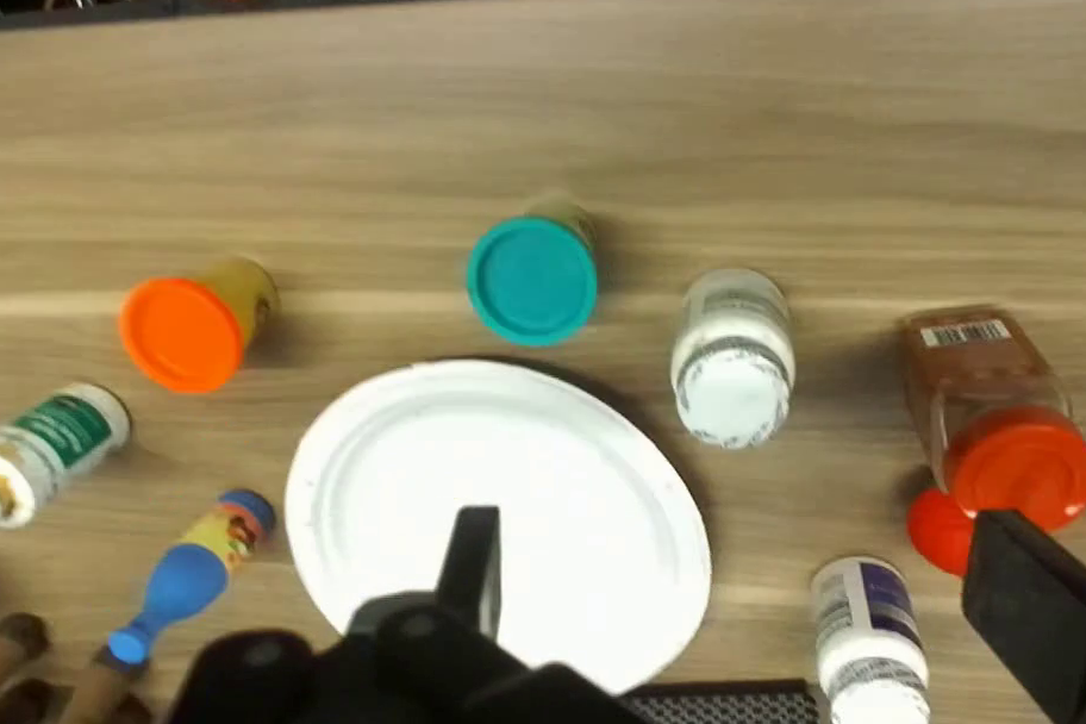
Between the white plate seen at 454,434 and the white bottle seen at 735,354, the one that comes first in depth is the white bottle.
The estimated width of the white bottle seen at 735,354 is 4 cm.
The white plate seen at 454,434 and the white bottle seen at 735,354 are 18 cm apart.
